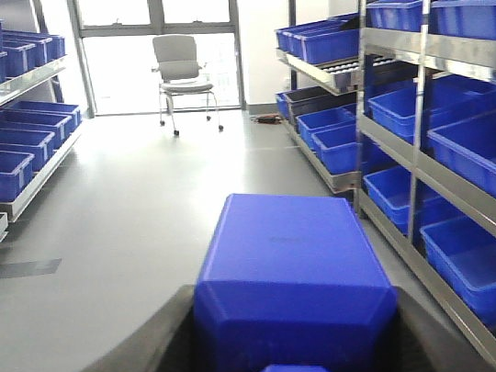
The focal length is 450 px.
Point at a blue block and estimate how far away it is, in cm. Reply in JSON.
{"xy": [295, 289], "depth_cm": 10.1}
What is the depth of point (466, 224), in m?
1.75
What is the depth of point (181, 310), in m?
0.10
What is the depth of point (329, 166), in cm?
258.3
